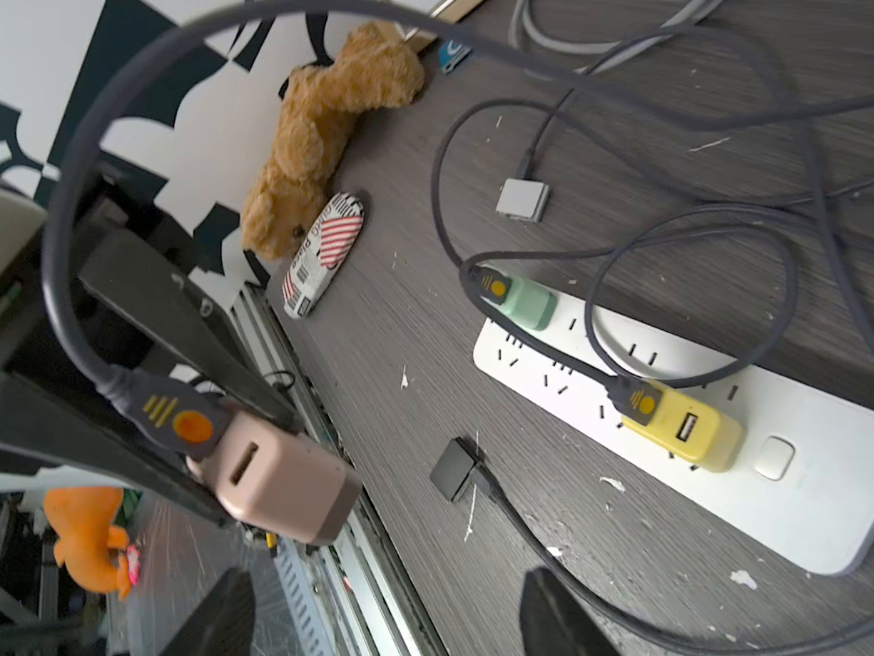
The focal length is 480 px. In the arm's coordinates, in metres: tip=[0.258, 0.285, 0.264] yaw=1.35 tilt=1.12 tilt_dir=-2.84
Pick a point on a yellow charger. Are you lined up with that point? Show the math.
Yellow charger: pixel (684, 425)
Spot straight below the gripper: (732, 570)
Gap right in the picture ≈ 0.012 m, after correcting for the viewing angle (in raw pixels, the point is left of the landing spot)
Gap up in the picture ≈ 0.057 m
Picture right, in the arm's axes = (cos(yaw), sin(yaw)) = (cos(1.35), sin(1.35)) = (0.219, 0.976)
Picture up, in the arm's axes = (-sin(yaw), cos(yaw)) = (-0.976, 0.219)
Move = gap right · picture right + gap up · picture up = 0.012 · (0.219, 0.976) + 0.057 · (-0.976, 0.219) = (-0.053, 0.024) m
Target = tip + move = (0.258, 0.285) + (-0.053, 0.024) = (0.205, 0.309) m
Distance to move = √((-0.053)² + 0.024²) = 0.058 m
Lined up (within 0.02 m)? 0.058 ≥ 0.02, so no
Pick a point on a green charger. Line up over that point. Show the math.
Green charger: pixel (522, 298)
Spot straight below the gripper: (732, 570)
Gap right in the picture ≈ -0.063 m
Gap up in the picture ≈ 0.145 m
Picture right, in the arm's axes = (cos(yaw), sin(yaw)) = (cos(1.35), sin(1.35)) = (0.219, 0.976)
Picture up, in the arm's axes = (-sin(yaw), cos(yaw)) = (-0.976, 0.219)
Move = gap right · picture right + gap up · picture up = -0.063 · (0.219, 0.976) + 0.145 · (-0.976, 0.219) = (-0.155, -0.030) m
Target = tip + move = (0.258, 0.285) + (-0.155, -0.030) = (0.103, 0.255) m
Distance to move = √((-0.155)² + (-0.030)²) = 0.158 m
Already lined up (within 0.02 m)? 0.158 ≥ 0.02, so no
